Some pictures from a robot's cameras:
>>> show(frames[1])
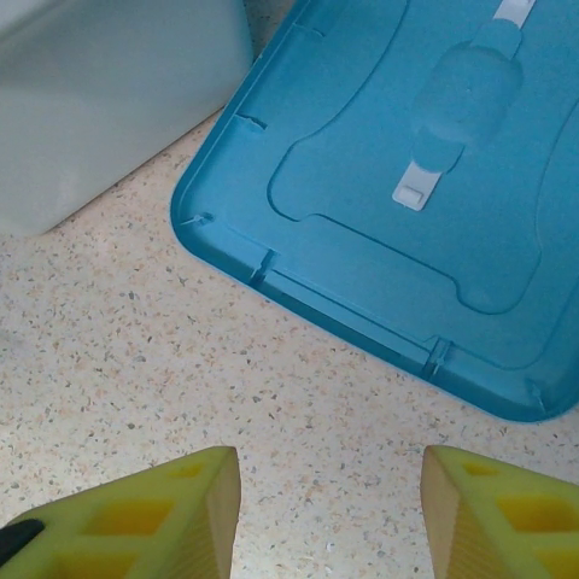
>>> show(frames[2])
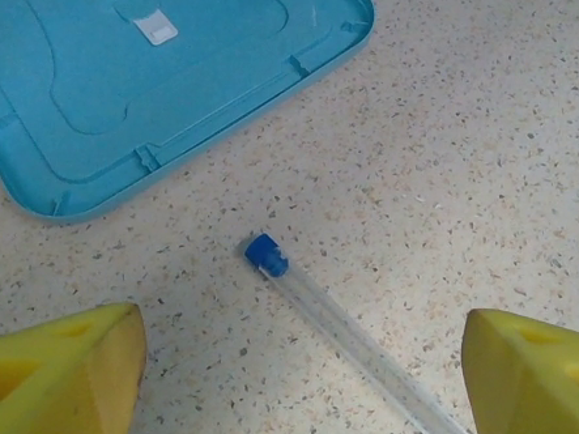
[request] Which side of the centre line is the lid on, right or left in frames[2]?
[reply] left
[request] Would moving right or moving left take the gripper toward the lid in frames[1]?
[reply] right
